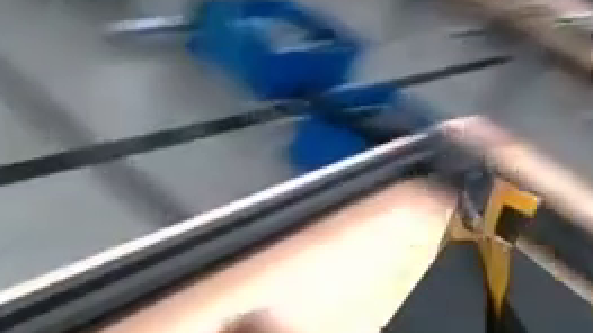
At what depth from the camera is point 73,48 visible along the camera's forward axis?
2.48m

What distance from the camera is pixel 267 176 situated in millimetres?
2214

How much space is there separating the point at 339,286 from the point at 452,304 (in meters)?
0.34

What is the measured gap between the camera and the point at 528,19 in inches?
67.40

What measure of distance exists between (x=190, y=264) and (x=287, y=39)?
249.9 centimetres

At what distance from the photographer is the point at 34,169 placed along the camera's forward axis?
1.84 m

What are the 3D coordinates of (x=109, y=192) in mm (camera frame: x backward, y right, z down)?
(-1870, -442, 62)

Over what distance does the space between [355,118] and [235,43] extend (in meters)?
0.60

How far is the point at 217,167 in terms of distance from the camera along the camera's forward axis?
216.9 cm

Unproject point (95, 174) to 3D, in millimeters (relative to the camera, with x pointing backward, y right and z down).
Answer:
(-1917, -486, 18)

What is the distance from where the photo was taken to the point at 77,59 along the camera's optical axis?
2422 mm

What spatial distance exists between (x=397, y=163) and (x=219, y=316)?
23.2 centimetres

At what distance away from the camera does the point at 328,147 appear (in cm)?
225.9

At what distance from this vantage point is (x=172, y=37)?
282.8 centimetres

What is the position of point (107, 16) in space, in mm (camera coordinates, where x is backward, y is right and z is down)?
(-2799, -675, -549)

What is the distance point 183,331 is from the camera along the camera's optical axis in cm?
34.7

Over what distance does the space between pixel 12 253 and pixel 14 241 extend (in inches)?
1.40

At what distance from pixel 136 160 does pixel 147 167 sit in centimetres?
3.5
